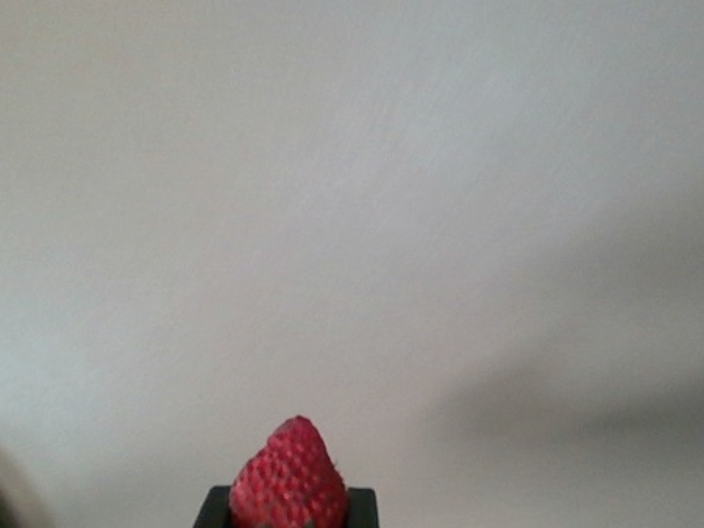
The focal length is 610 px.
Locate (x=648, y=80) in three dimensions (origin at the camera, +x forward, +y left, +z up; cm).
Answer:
(20.9, -9.9, 6.1)

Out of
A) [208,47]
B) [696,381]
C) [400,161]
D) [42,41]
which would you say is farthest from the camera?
[42,41]

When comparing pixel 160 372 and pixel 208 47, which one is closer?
pixel 208 47

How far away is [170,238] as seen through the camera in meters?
0.299

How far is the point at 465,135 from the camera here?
235 millimetres

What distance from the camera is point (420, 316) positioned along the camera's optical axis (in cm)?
25.3

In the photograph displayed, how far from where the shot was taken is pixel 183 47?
0.280 metres

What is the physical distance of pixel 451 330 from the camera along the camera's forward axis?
9.79 inches

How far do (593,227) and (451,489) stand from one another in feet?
0.412

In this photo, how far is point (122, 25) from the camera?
29.2cm

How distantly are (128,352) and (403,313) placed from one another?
16.0 cm

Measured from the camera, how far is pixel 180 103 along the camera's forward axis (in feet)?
0.936

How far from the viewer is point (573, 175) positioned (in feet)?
0.728

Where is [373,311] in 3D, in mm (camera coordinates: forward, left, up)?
(262, -9, -21)

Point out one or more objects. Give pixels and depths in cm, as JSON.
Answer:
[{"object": "pointed red berry", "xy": [288, 500], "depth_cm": 14.1}]

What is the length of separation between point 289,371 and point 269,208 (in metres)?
0.076

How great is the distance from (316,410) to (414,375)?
53 millimetres

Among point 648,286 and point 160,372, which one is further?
point 160,372
